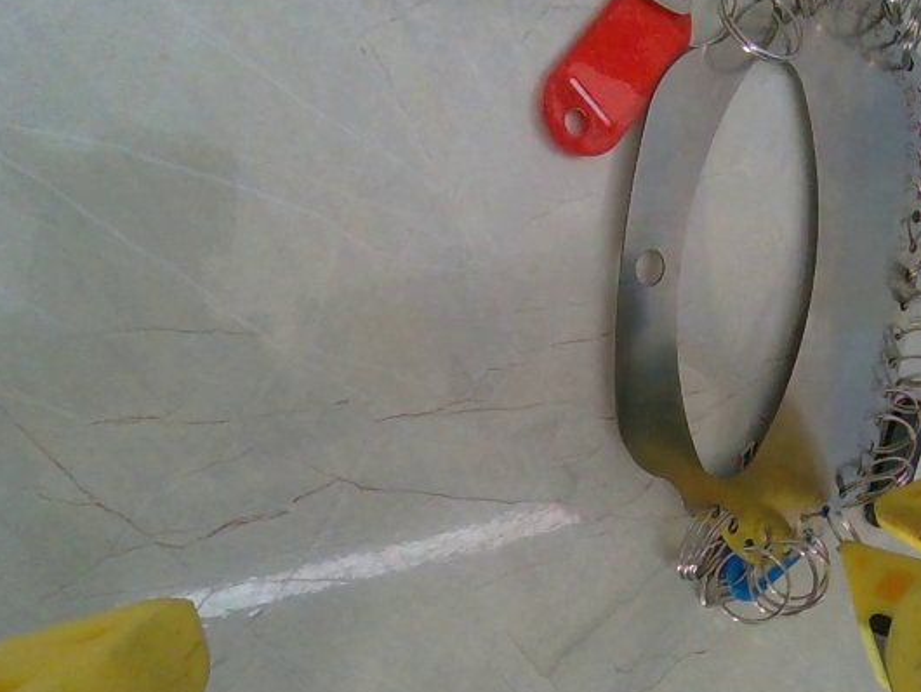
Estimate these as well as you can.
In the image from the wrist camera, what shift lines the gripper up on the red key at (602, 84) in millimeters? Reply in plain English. Lining the jaws up with the red key at (602, 84) requires a translation of 14 mm right and 63 mm up.
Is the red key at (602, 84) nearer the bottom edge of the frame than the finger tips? No.
